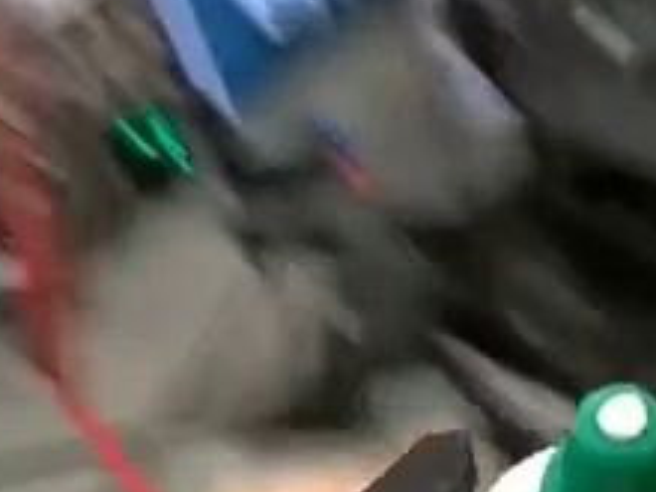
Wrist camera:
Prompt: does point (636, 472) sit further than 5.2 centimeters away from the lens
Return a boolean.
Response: true

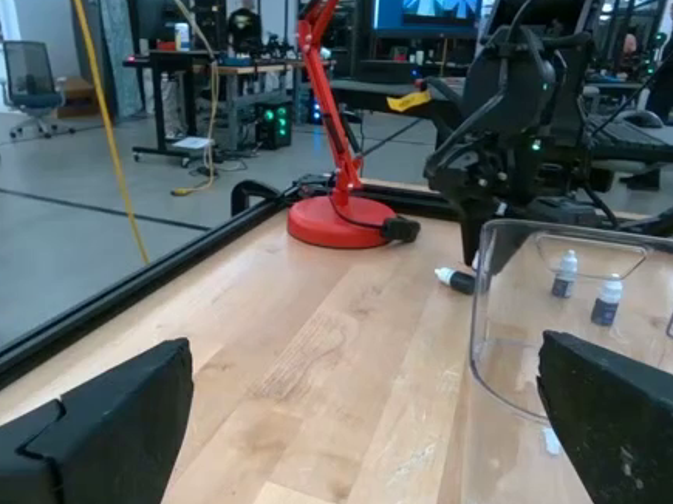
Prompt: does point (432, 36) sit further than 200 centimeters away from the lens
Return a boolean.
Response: false

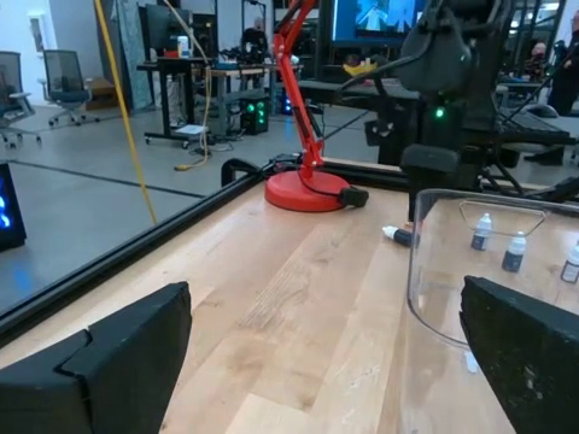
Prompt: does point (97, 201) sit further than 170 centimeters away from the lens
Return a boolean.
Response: true

